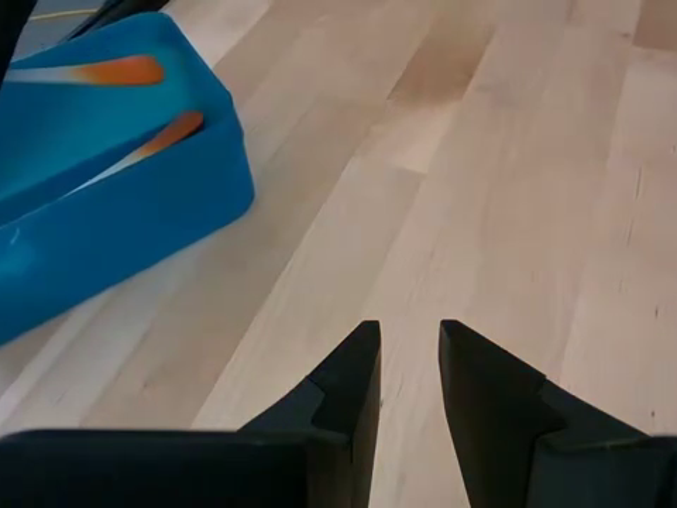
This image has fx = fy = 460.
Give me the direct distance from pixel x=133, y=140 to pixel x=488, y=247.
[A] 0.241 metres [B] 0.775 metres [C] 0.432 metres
A

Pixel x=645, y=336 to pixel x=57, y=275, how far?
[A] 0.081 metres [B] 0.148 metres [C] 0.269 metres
C

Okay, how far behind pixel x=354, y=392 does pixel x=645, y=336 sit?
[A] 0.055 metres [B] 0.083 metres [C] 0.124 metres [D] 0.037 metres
C

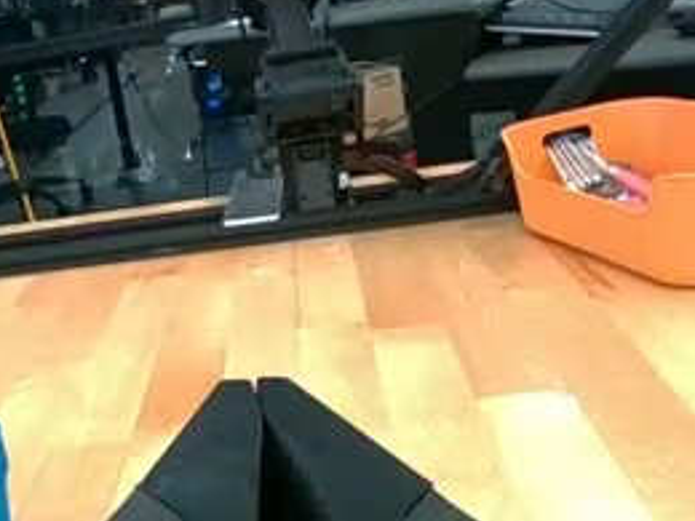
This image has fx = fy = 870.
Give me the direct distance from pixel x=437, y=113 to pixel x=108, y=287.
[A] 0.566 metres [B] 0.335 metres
A

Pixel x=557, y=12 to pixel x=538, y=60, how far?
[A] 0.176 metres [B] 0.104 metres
B

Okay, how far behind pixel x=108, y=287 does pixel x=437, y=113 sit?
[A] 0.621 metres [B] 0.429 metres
B

